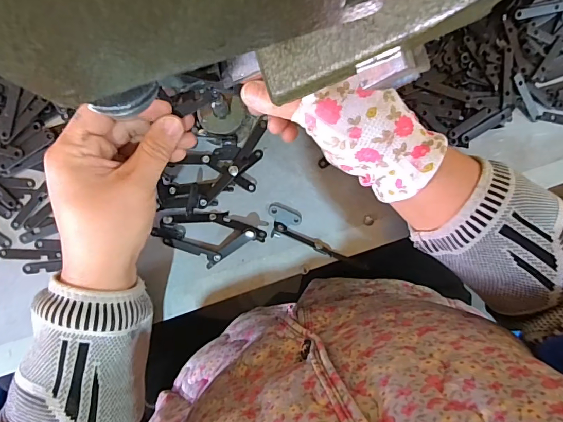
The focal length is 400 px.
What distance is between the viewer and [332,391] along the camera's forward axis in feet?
0.863

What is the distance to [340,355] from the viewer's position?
298 mm

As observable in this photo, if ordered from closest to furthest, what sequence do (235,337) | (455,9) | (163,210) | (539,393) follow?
(455,9) < (539,393) < (163,210) < (235,337)

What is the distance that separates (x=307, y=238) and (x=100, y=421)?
7.96 inches

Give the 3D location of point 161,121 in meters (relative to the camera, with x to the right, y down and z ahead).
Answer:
(-0.079, -0.059, 0.266)

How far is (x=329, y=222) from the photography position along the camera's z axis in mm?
356

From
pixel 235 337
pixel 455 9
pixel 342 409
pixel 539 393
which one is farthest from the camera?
pixel 235 337

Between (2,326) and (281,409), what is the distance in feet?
0.810

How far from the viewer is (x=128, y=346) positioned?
0.277m

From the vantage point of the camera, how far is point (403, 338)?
28.7 centimetres

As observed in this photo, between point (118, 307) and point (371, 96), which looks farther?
point (118, 307)

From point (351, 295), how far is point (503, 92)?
24.8 cm

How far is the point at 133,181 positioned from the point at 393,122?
0.542ft

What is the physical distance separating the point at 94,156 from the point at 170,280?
138mm

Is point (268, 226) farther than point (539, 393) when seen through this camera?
Yes

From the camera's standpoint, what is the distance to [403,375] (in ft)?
0.822

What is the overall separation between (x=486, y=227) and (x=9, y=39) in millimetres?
270

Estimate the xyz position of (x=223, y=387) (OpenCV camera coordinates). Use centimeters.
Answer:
(-4.8, 14.4, 32.9)

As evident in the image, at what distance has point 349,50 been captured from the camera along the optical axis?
5.92 inches

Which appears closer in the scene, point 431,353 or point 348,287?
point 431,353

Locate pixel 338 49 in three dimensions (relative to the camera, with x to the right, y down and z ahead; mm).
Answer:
(22, -61, 154)

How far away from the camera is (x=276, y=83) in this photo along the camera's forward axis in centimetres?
18.2

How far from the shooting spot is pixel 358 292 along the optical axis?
45.4cm
